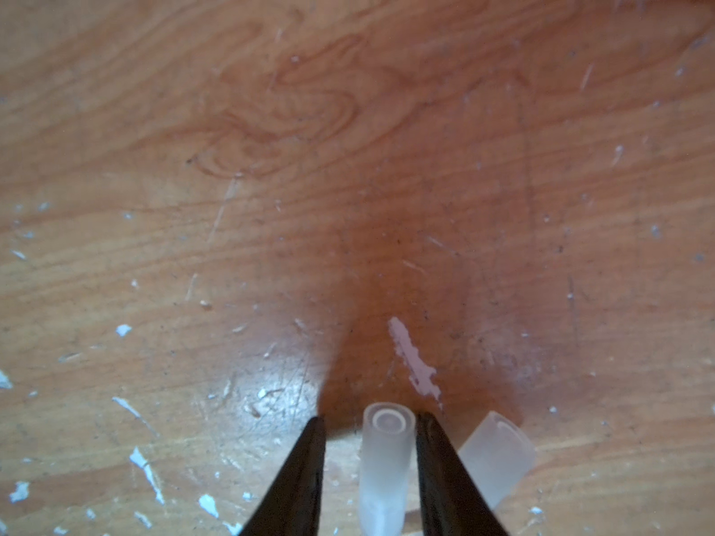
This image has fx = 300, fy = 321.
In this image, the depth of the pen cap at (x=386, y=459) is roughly 9 centimetres.
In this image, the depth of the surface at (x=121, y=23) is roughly 8 centimetres.
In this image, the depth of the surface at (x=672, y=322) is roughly 8 centimetres.
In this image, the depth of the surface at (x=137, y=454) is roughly 11 centimetres.
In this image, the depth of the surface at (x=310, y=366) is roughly 10 centimetres.
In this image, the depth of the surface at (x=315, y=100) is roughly 8 centimetres.
